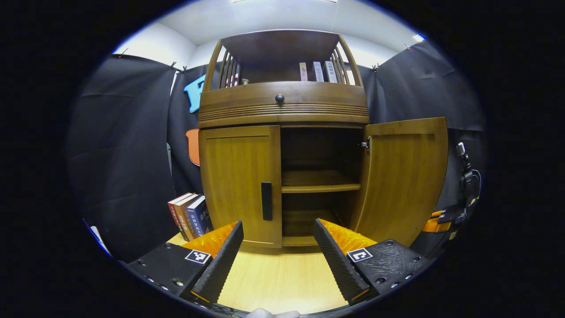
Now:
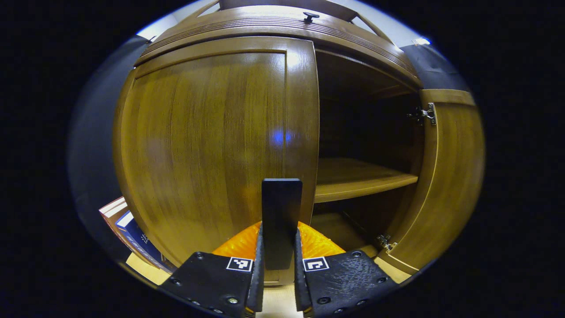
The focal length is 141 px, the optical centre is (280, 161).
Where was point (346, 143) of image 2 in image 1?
[334, 159]
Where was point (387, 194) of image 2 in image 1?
[349, 195]
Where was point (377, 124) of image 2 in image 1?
[346, 148]
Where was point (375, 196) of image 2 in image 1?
[345, 196]
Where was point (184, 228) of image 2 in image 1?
[234, 202]
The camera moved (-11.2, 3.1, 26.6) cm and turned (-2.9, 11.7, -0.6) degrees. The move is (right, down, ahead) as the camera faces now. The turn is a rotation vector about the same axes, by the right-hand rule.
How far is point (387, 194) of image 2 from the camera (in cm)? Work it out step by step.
In image 1: (349, 195)
Lens distortion: too large to triangulate
Depth ~ 27.7 cm
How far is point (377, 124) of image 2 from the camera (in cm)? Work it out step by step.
In image 1: (346, 148)
Lens distortion: too large to triangulate
Depth ~ 31.8 cm
